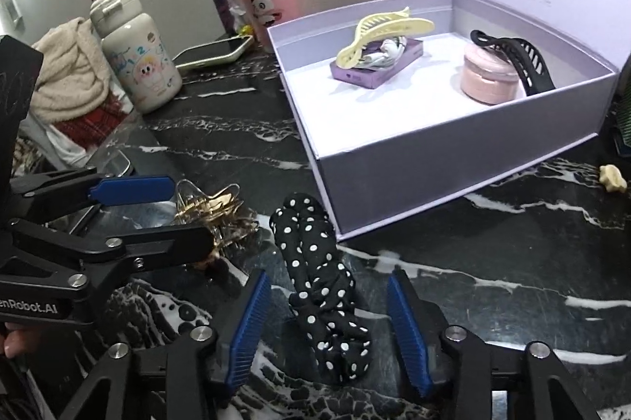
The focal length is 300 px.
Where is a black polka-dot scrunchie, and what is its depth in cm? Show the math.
Position in the image: (304, 234)
Edges: (288, 300), (351, 274)
Size in pixels = sqrt((351 - 288)^2 + (300 - 274)^2) = 68 px
True size ≈ 2.9 cm
Depth = focal length * true size / size in pixels = 300 * 2.9 / 68 = 12.8 cm
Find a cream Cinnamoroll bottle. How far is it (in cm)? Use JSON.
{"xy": [139, 59], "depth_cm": 27.8}
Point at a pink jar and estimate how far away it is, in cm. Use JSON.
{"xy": [487, 77], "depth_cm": 18.4}
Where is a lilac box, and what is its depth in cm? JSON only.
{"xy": [376, 171], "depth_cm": 12.7}
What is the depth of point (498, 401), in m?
0.087
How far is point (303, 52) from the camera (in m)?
0.285
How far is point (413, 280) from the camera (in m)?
0.134
